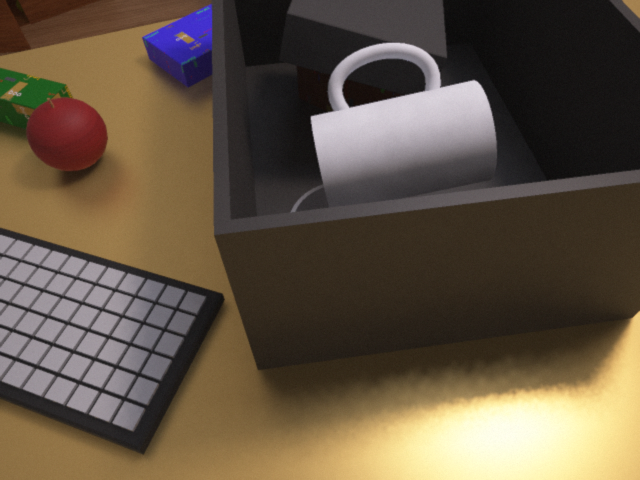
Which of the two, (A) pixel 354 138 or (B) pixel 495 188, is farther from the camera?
(A) pixel 354 138

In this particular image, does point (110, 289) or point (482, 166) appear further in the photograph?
point (110, 289)

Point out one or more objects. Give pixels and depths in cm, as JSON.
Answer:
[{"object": "mug", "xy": [403, 136], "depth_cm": 32.0}]

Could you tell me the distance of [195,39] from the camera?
0.61m

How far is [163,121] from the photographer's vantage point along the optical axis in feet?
1.86

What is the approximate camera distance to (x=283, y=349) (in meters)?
0.36

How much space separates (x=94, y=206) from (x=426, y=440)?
0.37 meters

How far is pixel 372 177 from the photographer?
328 millimetres

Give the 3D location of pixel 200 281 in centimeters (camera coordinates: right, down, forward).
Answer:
(-10.3, 3.6, 43.7)

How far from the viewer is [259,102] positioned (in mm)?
577

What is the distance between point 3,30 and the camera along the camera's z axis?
6.236 feet

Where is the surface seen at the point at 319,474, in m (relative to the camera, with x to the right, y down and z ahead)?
(0.000, 0.158, 0.341)

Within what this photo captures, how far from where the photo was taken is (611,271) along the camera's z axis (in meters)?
0.34

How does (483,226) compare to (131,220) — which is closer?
(483,226)

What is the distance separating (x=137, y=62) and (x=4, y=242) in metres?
0.30

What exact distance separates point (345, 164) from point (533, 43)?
28.5cm

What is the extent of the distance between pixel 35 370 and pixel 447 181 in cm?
33.0

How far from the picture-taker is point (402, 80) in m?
0.43
